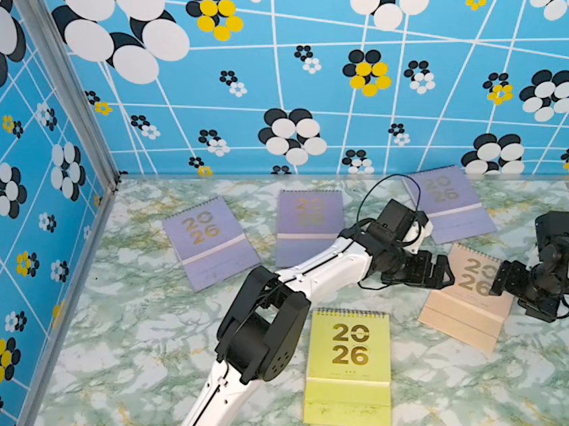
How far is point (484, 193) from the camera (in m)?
1.203
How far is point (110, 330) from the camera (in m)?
0.976
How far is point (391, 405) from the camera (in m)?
0.865
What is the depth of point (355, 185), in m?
1.218
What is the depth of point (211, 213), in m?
1.142
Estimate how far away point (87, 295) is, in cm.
102.3
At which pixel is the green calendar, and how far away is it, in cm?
(348, 369), 89.6 cm
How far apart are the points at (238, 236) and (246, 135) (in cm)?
24.8
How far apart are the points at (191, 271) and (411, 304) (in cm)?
46.7
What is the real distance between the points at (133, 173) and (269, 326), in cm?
76.9
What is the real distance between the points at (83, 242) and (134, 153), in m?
0.243
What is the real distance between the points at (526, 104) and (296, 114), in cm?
51.8
